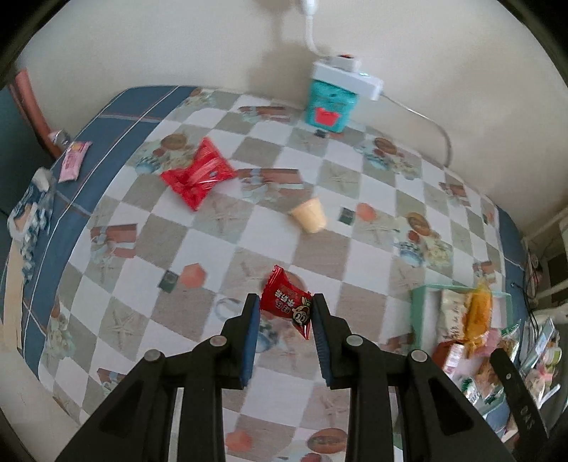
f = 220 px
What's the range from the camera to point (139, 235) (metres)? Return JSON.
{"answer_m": 0.239}
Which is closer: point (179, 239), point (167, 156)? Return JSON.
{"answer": "point (179, 239)"}
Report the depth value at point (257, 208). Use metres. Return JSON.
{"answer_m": 0.274}
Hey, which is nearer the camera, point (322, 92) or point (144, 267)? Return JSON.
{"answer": "point (144, 267)"}
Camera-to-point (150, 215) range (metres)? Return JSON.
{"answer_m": 0.252}
